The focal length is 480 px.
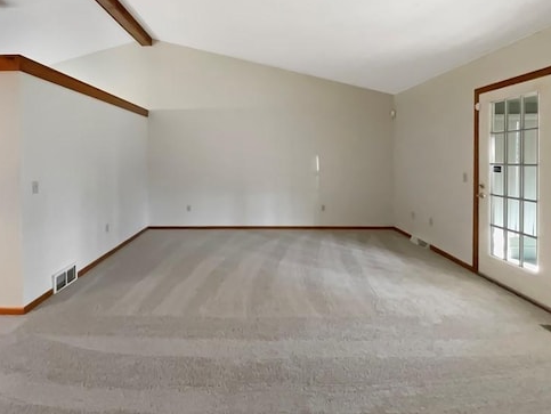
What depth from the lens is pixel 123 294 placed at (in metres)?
4.44

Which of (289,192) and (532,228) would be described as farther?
(289,192)

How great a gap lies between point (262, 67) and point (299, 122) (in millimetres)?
1178

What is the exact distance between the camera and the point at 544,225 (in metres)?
4.08

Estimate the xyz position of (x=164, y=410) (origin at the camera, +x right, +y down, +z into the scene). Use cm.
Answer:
(-56, 103, 237)

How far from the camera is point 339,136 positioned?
8.86 metres

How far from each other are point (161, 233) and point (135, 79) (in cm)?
288

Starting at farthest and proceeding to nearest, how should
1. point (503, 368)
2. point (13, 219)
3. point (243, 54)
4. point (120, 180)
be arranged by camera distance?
point (243, 54) → point (120, 180) → point (13, 219) → point (503, 368)

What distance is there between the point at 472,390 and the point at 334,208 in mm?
6379

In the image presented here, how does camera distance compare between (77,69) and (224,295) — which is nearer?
(224,295)

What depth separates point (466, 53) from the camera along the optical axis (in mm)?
5255

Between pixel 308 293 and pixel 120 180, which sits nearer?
pixel 308 293

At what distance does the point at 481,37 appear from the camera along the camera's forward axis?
4.64 meters

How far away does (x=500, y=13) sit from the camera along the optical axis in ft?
13.1

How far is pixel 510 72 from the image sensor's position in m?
4.64

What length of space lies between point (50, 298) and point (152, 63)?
5.60 meters

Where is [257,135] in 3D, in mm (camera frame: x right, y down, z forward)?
(-344, -1311, 8841)

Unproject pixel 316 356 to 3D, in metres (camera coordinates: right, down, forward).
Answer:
(0.26, 0.96, 3.09)

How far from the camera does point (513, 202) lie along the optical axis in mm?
4635

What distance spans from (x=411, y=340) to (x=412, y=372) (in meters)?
0.54

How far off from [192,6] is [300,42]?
59.2 inches

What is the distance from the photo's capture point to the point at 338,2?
4.74 meters

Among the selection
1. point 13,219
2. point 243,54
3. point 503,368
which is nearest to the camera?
point 503,368
